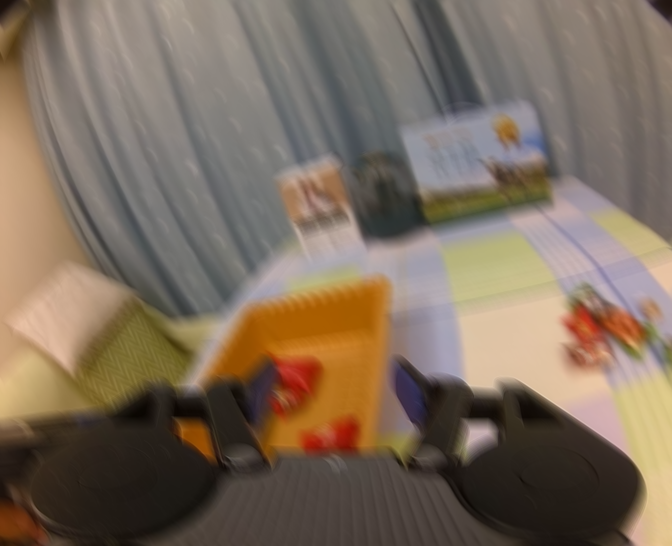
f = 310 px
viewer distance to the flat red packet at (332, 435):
25.9 cm.
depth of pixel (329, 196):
62.2 cm.
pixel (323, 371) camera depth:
38.0 cm.
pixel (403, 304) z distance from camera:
44.0 cm.
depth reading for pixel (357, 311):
40.6 cm.
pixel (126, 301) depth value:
99.4 cm.
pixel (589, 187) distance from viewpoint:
62.4 cm.
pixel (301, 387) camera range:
34.5 cm.
